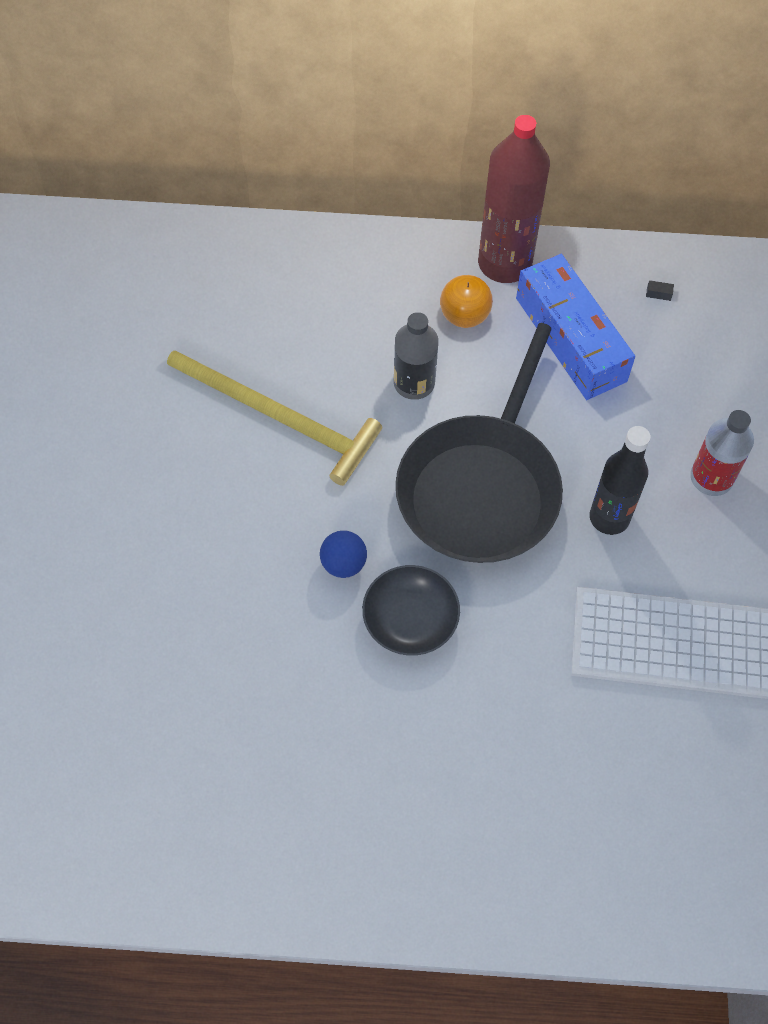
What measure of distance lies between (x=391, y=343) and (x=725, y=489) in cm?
55.3

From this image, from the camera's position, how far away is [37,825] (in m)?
1.717

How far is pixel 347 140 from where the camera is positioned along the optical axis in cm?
222.4

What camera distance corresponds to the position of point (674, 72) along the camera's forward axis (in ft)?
6.707

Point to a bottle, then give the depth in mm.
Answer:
(415, 358), 1919 mm

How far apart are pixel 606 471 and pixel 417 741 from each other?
445mm

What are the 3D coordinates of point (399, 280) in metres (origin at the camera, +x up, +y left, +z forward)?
(0.370, -0.025, 2.120)

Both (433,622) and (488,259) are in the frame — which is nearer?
(433,622)

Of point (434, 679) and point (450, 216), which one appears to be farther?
point (450, 216)

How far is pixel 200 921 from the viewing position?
166.4 centimetres

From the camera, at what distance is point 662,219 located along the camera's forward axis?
7.705ft

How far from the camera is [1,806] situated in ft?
5.667

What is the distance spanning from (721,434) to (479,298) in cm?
42.9

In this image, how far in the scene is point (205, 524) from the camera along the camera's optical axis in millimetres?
1917

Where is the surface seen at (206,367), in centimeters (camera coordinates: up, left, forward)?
(21.9, 26.9, 201.2)

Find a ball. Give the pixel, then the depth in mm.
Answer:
(343, 554), 1828 mm

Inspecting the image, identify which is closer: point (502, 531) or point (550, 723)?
point (550, 723)

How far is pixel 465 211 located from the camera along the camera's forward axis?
2.364m

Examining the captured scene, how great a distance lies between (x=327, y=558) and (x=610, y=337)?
0.550 m
